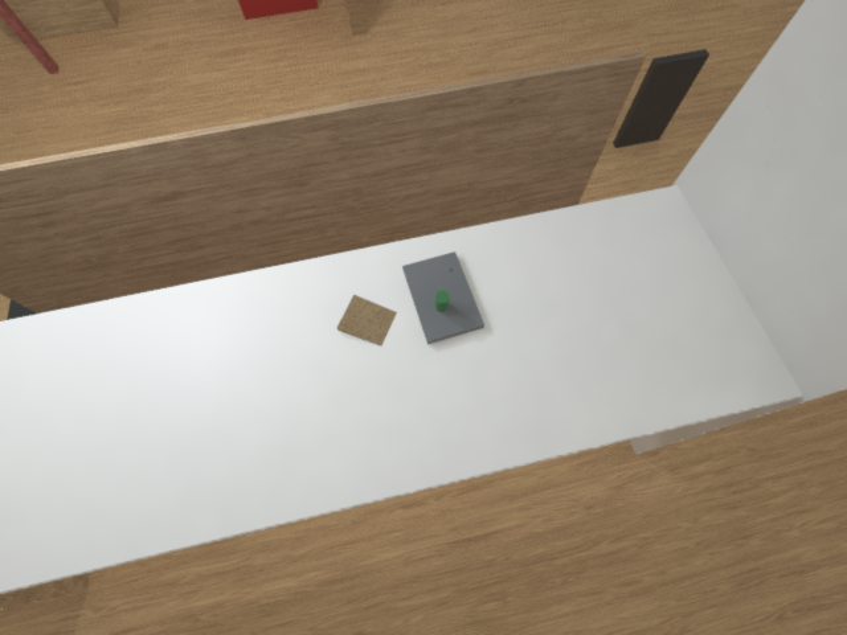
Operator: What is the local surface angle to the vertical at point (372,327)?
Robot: 81 deg.
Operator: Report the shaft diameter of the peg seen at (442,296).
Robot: 3 cm.
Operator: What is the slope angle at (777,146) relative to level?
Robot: 90 deg.
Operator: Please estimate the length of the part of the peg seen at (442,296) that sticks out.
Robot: 5 cm.
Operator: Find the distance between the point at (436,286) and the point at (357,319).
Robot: 19 cm.
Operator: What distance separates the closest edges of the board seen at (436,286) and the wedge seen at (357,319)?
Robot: 4 cm.
